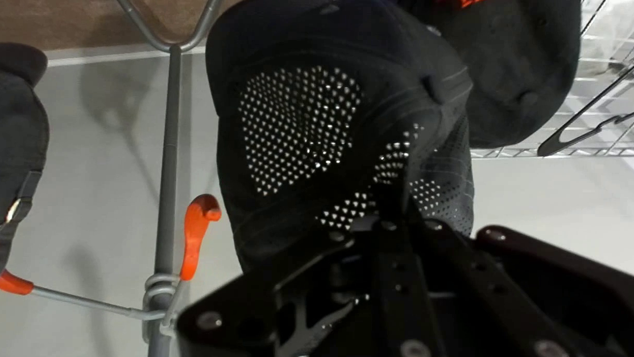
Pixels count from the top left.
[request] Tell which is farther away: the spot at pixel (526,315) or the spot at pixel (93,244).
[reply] the spot at pixel (93,244)
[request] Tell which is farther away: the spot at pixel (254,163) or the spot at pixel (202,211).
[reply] the spot at pixel (202,211)
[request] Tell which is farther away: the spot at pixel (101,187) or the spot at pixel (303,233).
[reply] the spot at pixel (101,187)
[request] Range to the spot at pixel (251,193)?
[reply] roughly 7.3 inches
